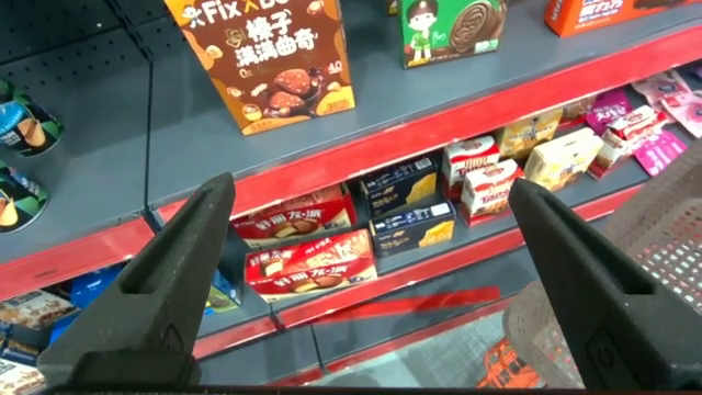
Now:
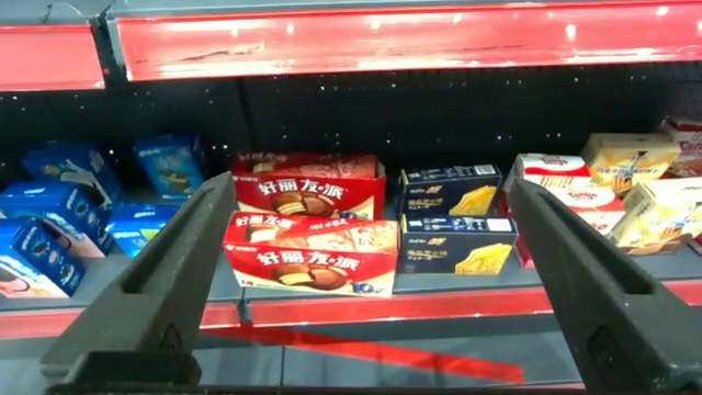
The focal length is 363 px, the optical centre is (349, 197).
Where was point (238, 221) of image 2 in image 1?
[252, 261]
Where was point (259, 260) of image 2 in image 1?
[276, 284]
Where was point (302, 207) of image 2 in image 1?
[294, 229]
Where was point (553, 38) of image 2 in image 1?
[418, 140]
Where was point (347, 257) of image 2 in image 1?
[337, 266]
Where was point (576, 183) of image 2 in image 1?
[490, 160]
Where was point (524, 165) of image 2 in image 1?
[450, 155]
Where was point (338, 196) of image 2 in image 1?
[318, 216]
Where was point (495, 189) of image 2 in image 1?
[435, 174]
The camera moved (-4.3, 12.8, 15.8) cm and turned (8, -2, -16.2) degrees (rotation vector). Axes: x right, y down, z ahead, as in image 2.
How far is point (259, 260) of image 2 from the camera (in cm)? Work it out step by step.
Match in image 1: (276, 284)
Lens distortion: small
Without the rotation = (276, 284) rotated by (-8, 2, 16.2) degrees = (257, 315)
Shift in y = 315 - 260 = 55 px
Pixels from centre = 315 - 197 = 118 px
Depth = (focal length × move down - pixels from centre × move ahead) / shift = (363 × 12.8 - 118 × 15.8) / 55 = (4646.4 - 1864.4) / 55 = 2782 / 55 = 50.6 cm
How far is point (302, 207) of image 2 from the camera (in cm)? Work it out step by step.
Match in image 1: (294, 229)
Lens distortion: small
Without the rotation = (294, 229) rotated by (-8, 2, 16.2) degrees = (292, 265)
Shift in y = 265 - 207 = 58 px
Pixels from centre = 265 - 197 = 68 px
Depth = (focal length × move down - pixels from centre × move ahead) / shift = (363 × 12.8 - 68 × 15.8) / 58 = (4646.4 - 1074.4) / 58 = 3572 / 58 = 61.6 cm
